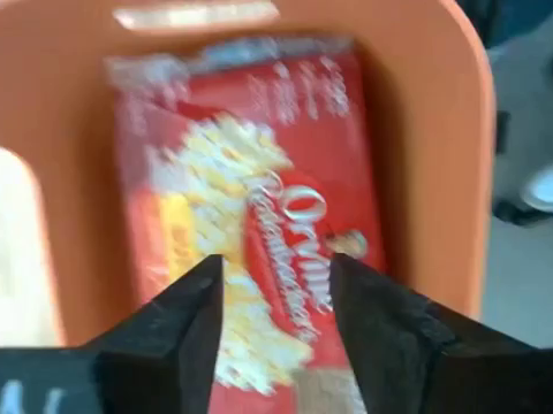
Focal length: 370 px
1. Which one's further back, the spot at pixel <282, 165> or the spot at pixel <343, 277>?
The spot at pixel <282, 165>.
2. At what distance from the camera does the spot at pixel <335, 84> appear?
157 millimetres.
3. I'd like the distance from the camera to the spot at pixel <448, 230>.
134 millimetres.
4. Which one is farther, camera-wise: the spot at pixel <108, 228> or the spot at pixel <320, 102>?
The spot at pixel <108, 228>.
